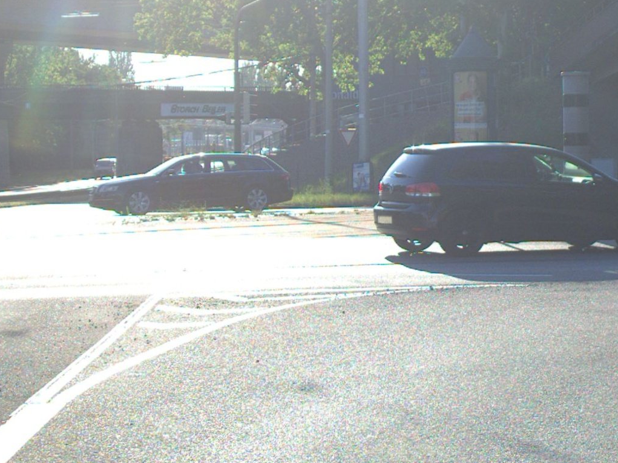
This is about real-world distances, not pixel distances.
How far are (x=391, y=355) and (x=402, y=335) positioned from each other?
1.49 metres

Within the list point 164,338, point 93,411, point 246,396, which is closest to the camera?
point 93,411

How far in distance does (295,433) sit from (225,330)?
18.8ft

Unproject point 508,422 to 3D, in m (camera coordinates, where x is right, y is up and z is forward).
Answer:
(1.11, -1.06, 11.56)

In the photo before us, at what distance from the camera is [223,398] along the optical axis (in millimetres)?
12415

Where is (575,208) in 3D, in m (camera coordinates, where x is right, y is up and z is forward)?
(3.48, 0.30, 27.01)

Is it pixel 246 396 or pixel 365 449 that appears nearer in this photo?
pixel 365 449

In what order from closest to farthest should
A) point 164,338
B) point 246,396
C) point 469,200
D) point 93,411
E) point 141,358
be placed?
1. point 93,411
2. point 246,396
3. point 141,358
4. point 164,338
5. point 469,200

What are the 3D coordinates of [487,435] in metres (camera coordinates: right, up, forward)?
(0.94, -1.07, 10.93)

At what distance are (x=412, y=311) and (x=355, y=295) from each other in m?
1.88

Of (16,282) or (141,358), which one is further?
(16,282)

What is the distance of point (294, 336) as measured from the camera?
16291 mm

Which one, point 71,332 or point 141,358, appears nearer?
point 141,358

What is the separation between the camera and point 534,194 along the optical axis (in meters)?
26.8

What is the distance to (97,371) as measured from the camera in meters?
14.1

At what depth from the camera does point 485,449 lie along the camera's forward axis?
10449 millimetres

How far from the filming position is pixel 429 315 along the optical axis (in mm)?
18349

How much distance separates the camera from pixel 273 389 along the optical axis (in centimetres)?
1289

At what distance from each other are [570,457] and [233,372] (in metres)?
4.01

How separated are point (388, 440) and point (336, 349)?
4.58 meters

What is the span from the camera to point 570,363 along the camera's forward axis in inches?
570

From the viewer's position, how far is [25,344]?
1582 cm

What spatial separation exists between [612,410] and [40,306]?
28.3 ft
